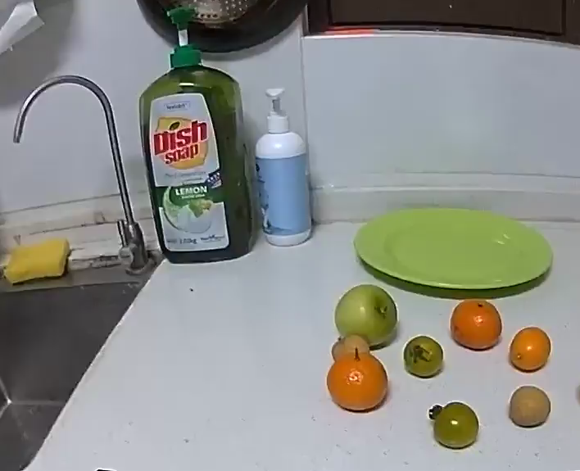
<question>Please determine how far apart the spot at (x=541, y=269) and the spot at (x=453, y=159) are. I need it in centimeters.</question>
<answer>22.5 cm</answer>
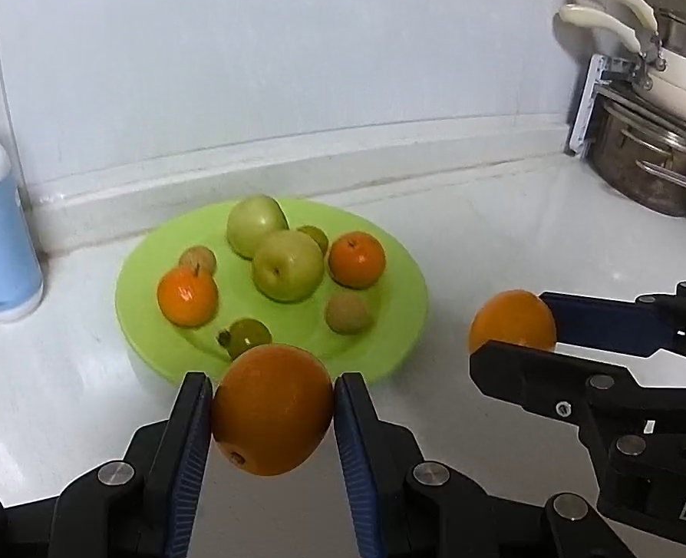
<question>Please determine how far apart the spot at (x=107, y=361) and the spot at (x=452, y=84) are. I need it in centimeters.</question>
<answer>45.1 cm</answer>
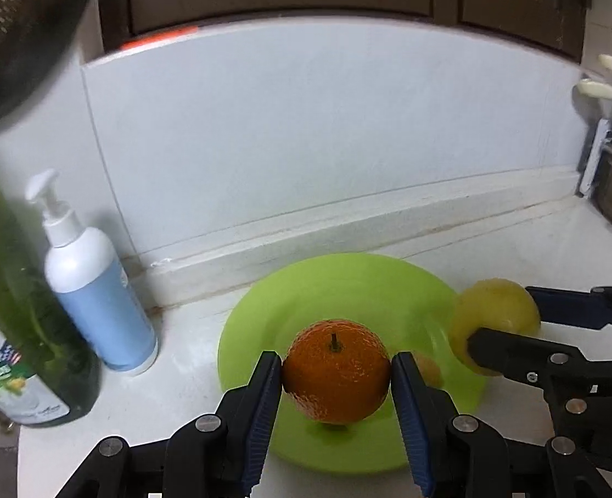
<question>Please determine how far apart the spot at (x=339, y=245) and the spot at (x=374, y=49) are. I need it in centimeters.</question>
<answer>20.7 cm</answer>
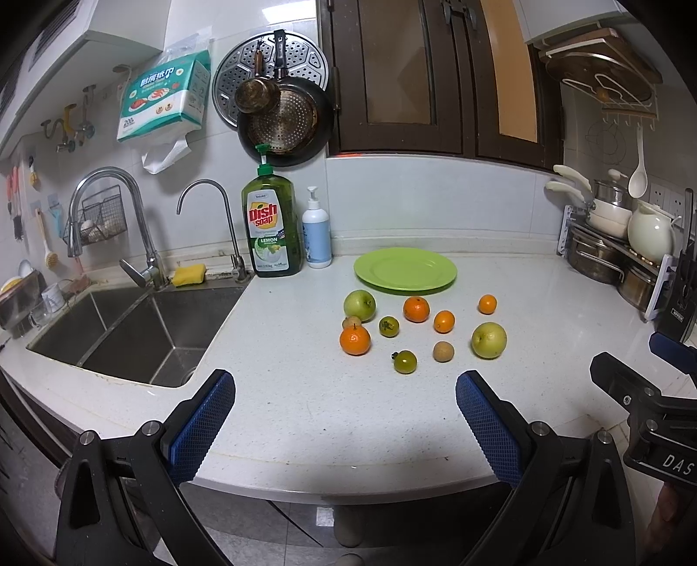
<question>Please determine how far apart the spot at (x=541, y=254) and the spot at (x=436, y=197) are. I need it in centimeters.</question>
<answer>39.9 cm</answer>
